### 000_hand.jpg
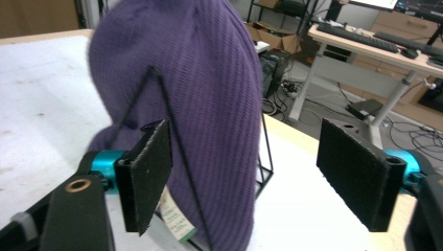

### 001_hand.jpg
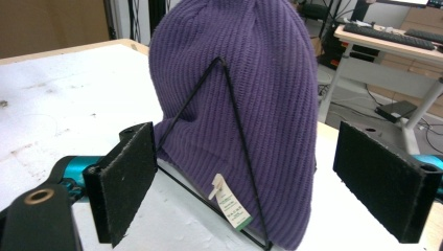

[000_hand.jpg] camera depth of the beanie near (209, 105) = 7.2 in
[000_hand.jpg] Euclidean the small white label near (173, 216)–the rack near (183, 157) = 2.7 in
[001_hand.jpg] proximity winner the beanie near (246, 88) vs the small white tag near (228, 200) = the beanie
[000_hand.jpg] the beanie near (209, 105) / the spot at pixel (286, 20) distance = 124.1 in
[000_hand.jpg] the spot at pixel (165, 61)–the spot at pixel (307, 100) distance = 77.5 in
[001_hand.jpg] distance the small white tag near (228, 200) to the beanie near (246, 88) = 4.5 in
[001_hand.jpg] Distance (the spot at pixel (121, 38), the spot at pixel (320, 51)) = 82.9 in
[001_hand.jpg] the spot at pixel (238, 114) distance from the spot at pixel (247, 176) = 2.4 in
